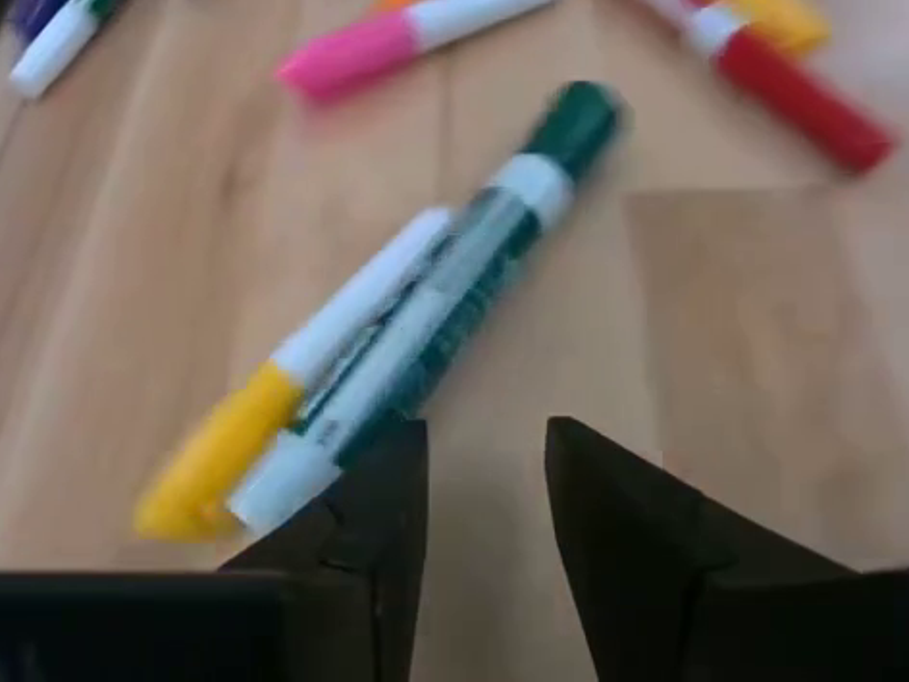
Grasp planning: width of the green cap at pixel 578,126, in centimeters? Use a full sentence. The green cap at pixel 578,126 is roughly 1.5 centimeters across.
